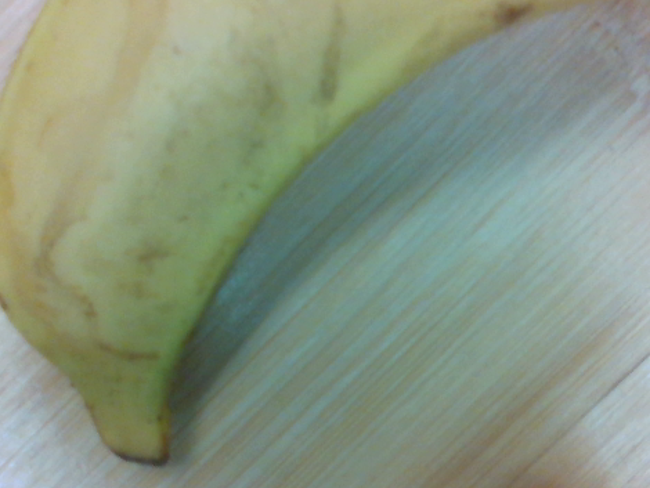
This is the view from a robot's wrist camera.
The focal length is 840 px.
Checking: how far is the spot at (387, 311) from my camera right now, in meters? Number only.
0.210
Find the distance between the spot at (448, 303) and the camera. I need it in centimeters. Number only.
21.0
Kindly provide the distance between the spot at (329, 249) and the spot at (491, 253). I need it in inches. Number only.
1.6
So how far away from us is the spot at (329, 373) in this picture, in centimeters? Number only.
21.0
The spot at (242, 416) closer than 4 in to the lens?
no
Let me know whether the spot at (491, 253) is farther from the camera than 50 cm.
no
